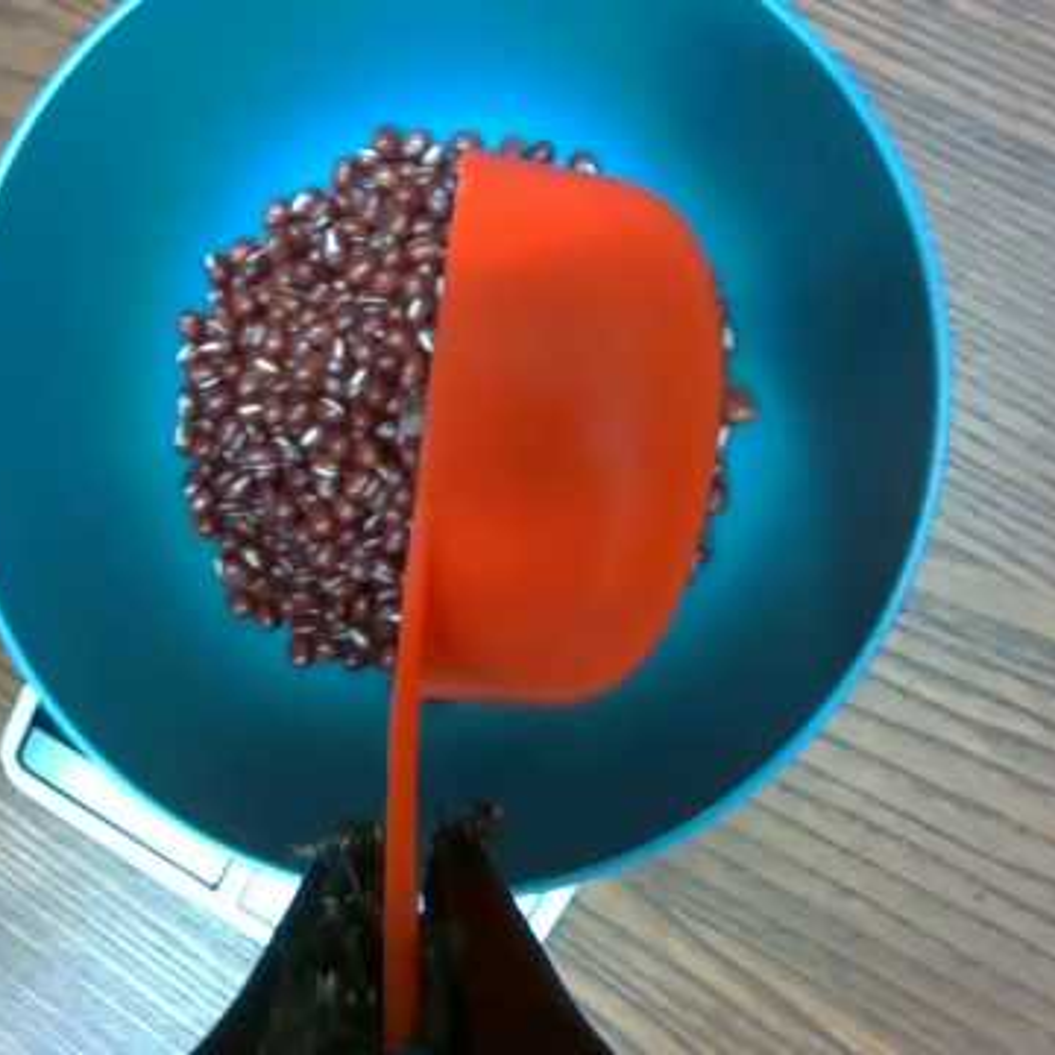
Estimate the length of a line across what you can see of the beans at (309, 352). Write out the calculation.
True size: about 10.5 cm
Edges: (263, 628), (343, 157)
Size in the image = sqrt((343 - 263)^2 + (628 - 157)^2) = 478 px
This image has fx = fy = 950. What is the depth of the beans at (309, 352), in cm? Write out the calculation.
Distance from the camera = focal length * true size / size in the image = 950 * 10.5 / 478 = 20.9 cm
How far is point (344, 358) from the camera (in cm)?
20.0
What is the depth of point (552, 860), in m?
0.156
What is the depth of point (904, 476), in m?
0.147
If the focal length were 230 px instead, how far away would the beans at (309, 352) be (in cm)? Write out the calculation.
Distance from the camera = focal length * true size / size in the image = 230 * 10.5 / 478 = 5.1 cm
